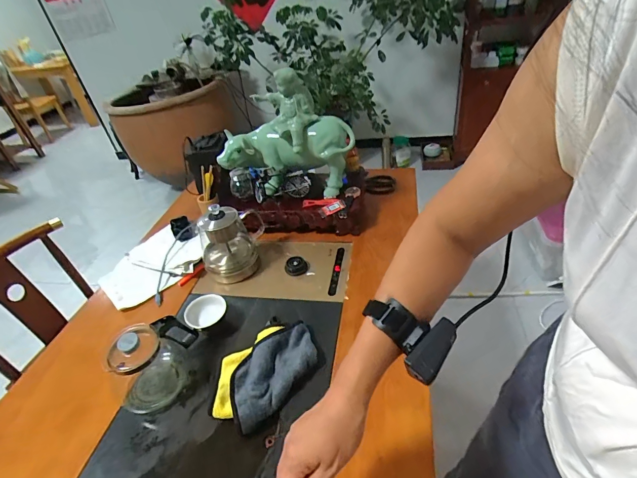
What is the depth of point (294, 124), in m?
0.82
